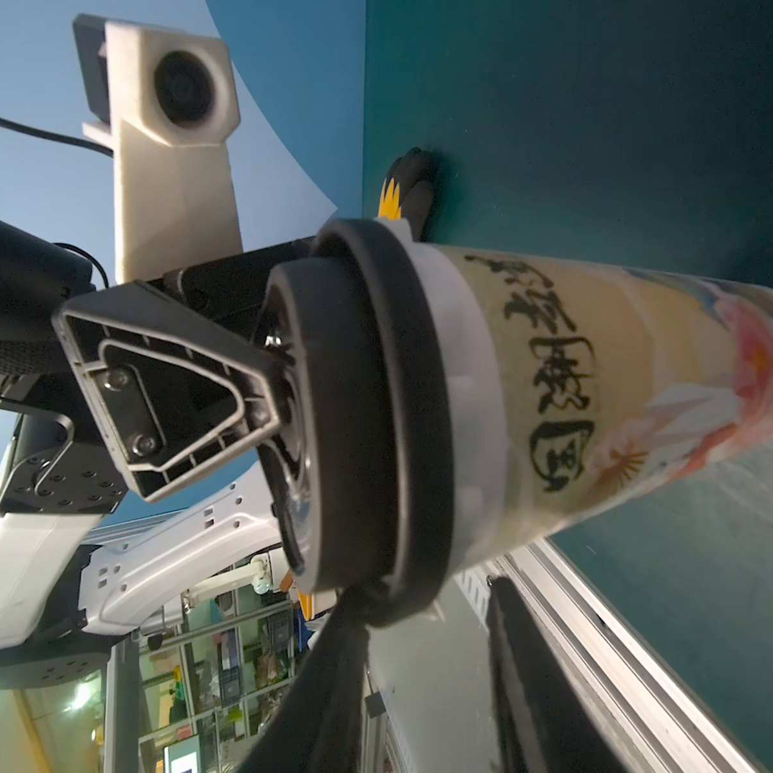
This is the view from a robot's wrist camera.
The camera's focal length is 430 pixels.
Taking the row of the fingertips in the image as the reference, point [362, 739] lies below it.
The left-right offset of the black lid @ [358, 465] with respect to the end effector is 1.1cm left.
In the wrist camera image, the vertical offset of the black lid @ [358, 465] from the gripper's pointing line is 3.9cm up.
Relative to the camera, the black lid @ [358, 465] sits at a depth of 7.8cm.
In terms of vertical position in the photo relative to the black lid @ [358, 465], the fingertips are further down.
